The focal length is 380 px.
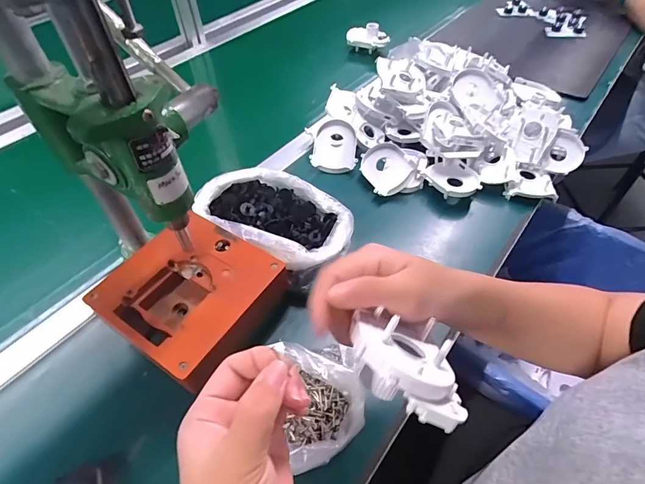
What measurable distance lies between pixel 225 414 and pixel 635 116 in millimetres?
1123

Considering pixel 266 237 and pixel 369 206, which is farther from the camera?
pixel 369 206

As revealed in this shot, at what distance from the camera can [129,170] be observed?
0.917 feet

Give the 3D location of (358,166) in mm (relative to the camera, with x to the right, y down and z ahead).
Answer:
(54, -116, 583)

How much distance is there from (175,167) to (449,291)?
22.5cm

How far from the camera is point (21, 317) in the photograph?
46.0cm

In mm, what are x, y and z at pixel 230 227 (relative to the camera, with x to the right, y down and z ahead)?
(-111, -17, 463)

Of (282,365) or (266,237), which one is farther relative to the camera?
(266,237)

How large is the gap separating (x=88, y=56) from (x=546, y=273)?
2.784 ft

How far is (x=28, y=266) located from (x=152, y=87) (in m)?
0.383

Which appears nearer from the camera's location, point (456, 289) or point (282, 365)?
point (282, 365)

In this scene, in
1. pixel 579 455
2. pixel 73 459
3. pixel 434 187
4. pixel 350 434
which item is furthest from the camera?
pixel 434 187

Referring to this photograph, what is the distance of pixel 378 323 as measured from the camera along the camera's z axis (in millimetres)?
253

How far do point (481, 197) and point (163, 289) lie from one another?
43.7 cm

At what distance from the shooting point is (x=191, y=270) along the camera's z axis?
417 millimetres

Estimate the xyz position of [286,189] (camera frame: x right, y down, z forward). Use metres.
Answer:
(-0.050, -0.073, 0.538)

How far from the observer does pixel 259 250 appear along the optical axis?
0.422 m

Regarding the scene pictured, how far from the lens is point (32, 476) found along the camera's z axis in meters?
0.362

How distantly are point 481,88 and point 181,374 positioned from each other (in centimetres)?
58.5

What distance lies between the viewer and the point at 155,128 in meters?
0.265

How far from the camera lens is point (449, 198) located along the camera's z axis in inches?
21.47

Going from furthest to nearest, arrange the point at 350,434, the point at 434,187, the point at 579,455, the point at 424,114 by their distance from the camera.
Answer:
the point at 424,114 → the point at 434,187 → the point at 350,434 → the point at 579,455

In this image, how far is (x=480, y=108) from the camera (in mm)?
580
